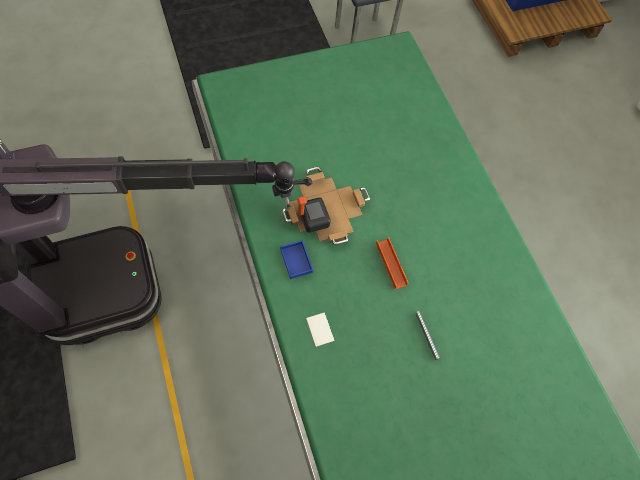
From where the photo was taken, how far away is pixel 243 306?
2846mm

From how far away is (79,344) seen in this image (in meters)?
2.681

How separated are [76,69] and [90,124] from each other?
1.499ft

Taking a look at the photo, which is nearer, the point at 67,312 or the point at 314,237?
the point at 314,237

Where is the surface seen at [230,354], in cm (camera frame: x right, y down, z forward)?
(-45.1, 57.7, 273.3)

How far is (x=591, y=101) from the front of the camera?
360.5cm

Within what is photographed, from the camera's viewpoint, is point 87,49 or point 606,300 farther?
point 87,49

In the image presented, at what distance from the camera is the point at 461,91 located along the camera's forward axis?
3.575m

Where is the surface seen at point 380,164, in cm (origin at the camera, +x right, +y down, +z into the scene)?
(25.3, -31.5, 226.5)

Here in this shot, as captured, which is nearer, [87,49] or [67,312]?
[67,312]

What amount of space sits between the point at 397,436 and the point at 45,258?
1.827 metres

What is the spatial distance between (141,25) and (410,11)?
6.137 ft

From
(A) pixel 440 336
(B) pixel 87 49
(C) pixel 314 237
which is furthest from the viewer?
(B) pixel 87 49

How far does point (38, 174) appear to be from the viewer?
69.95 inches

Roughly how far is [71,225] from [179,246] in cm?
61.0

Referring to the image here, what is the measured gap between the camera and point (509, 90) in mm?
3604

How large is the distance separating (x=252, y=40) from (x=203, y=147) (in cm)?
90.4

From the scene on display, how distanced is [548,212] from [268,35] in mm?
2137

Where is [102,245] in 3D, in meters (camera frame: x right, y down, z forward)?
(-1.065, 0.027, 2.656)

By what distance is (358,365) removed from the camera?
6.214 feet

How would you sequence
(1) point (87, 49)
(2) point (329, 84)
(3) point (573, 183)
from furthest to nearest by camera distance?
(1) point (87, 49) → (3) point (573, 183) → (2) point (329, 84)

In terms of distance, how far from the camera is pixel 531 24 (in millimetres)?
3644

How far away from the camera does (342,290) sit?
2.012 m
